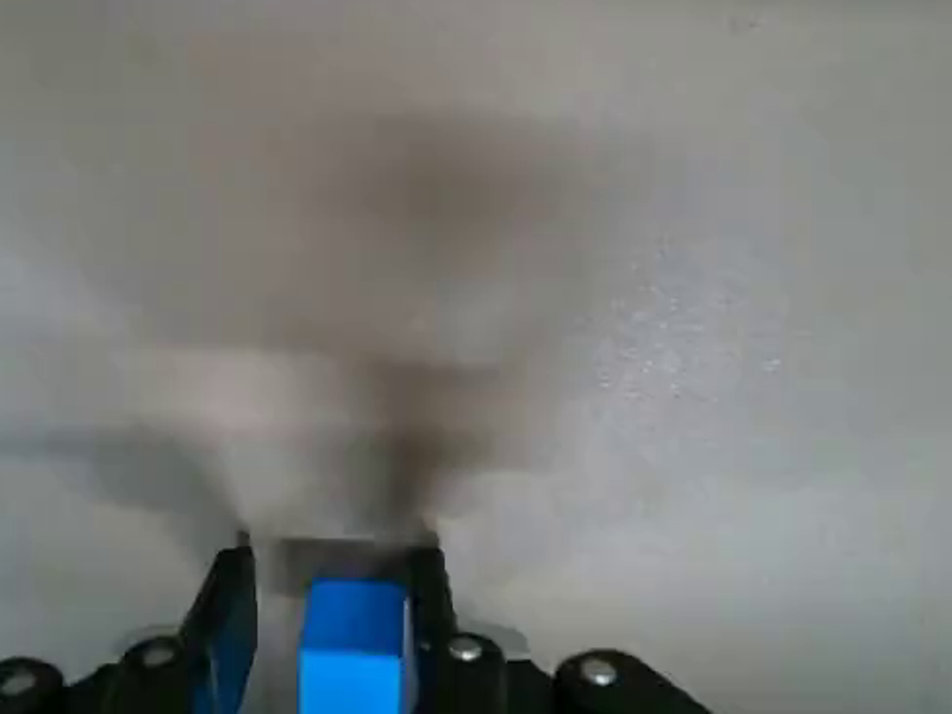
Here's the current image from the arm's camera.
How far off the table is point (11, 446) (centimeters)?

~0.0 cm

